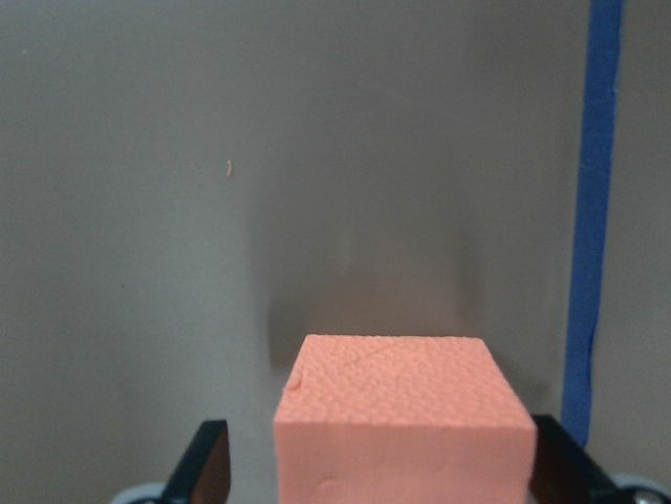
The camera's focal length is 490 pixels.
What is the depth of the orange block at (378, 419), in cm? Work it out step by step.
Actual size ~ 6.0 cm
Endpoints: (275, 419), (531, 419)
Apparent size = 531 - 275 = 256 px
Depth = focal length * actual size / apparent size = 490 * 6.0 / 256 = 11.5 cm
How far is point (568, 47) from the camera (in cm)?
15.2
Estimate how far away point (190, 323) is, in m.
0.175
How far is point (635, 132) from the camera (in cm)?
15.5
